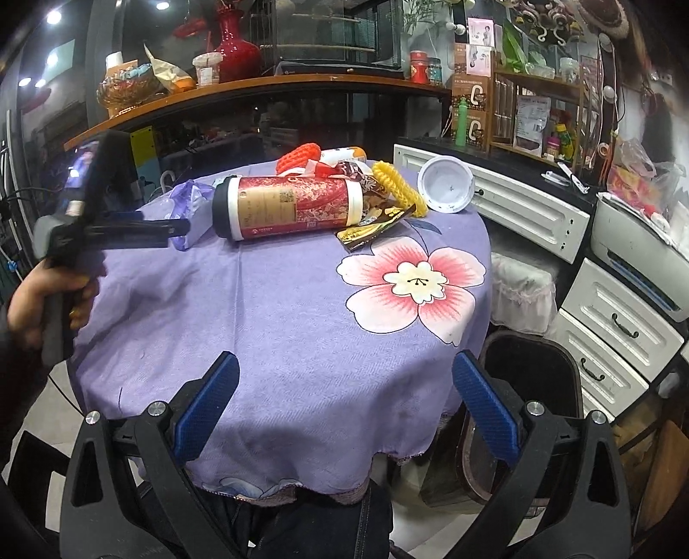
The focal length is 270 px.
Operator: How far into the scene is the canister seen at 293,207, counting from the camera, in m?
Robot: about 0.297 metres
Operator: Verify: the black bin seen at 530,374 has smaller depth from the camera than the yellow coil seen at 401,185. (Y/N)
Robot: N
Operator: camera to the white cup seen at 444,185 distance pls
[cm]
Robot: about 39.8 centimetres
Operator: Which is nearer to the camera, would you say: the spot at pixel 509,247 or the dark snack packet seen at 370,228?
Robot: the dark snack packet seen at 370,228
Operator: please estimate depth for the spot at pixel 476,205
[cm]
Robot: about 75.3 centimetres
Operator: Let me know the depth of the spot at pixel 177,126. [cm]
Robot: about 129.3 centimetres
